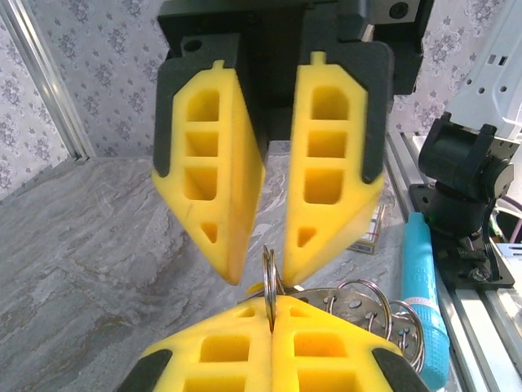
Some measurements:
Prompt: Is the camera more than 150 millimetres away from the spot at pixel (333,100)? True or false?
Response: False

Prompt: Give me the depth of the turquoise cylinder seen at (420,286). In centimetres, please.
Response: I'd estimate 31.4 centimetres.

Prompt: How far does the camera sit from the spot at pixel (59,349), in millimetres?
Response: Its depth is about 336 millimetres.

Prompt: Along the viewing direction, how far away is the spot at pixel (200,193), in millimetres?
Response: It's roughly 104 millimetres from the lens.

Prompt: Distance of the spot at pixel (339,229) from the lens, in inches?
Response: 3.4 inches from the camera.

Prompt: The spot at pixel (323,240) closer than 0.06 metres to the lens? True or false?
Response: False

